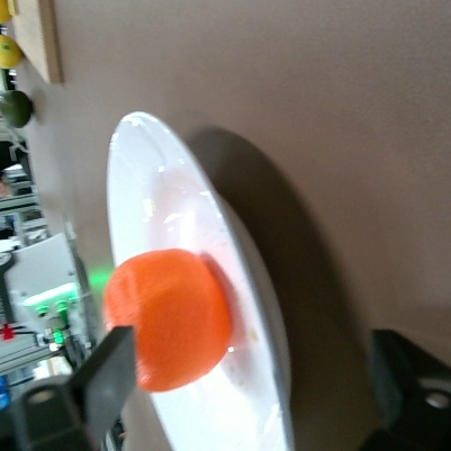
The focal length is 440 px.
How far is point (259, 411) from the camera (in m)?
0.214
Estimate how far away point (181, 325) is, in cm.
20.3
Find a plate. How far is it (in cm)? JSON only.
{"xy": [163, 203], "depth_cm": 25.3}
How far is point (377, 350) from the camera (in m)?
0.137
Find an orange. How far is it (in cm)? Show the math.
Position in the image: (163, 292)
Opposite edges: (138, 256), (201, 376)
Size in the image = sqrt((201 - 138)^2 + (376 - 256)^2) = 136 px
True size ≈ 6.7 cm
Depth = focal length * true size / size in the image = 440 * 6.7 / 136 = 21.7 cm
